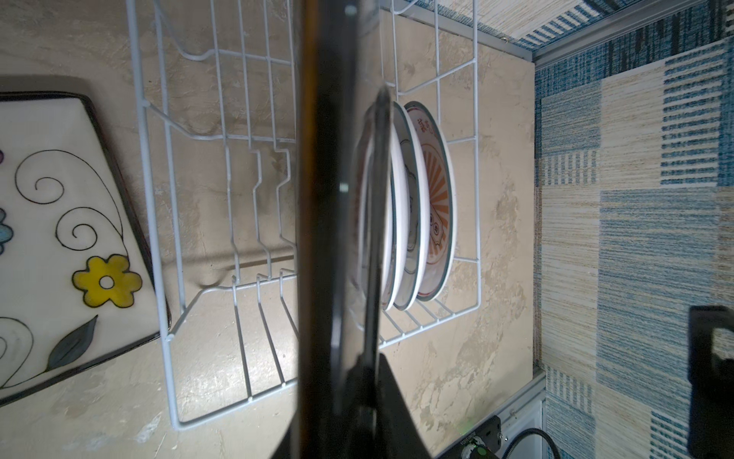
Query: I'd like the distance from the camera to the point at column 77, row 358. Report lengths in cm. Just the number.
Result: 22.1
Query: What's the z-distance of the point at column 132, row 292 from the camera (cm)? Just the number.
Result: 23.9
Query: Give the depth of the point at column 312, row 308 relative to the camera. Report lengths in cm. Just the number.
Result: 7.0
Query: Give an estimate of the distance between the point at column 132, row 292 and the point at column 312, row 308. Report lengths in cm. Just the number.
Result: 26.1
